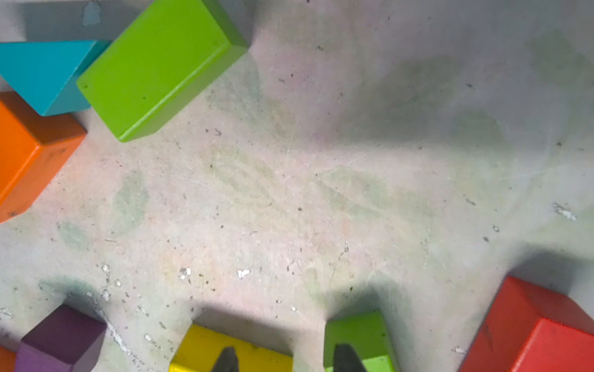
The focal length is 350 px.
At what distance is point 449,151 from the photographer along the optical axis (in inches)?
6.31

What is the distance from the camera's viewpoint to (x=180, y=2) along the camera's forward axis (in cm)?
12.2

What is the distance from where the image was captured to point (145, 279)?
19.3 cm

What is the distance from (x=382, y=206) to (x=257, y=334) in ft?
0.307

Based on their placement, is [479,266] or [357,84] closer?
[357,84]

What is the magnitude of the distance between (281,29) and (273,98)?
2.8cm

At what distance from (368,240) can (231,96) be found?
0.091 m

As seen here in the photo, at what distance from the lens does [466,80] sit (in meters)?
0.151

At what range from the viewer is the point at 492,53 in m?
0.147

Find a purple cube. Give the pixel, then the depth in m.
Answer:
[60, 350], 0.181 m

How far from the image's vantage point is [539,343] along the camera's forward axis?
0.151m

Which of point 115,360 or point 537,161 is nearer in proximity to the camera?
point 537,161

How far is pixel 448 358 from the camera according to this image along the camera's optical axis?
0.625ft

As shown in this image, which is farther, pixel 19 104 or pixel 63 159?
pixel 63 159

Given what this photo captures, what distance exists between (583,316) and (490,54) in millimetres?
110

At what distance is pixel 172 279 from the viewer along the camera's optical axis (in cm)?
19.1

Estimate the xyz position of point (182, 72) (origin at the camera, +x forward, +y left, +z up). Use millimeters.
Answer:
(128, 43, 40)

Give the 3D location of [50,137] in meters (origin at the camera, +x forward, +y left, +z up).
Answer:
(0.151, 0.111, 0.020)

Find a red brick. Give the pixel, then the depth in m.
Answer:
(533, 366), 0.155 m
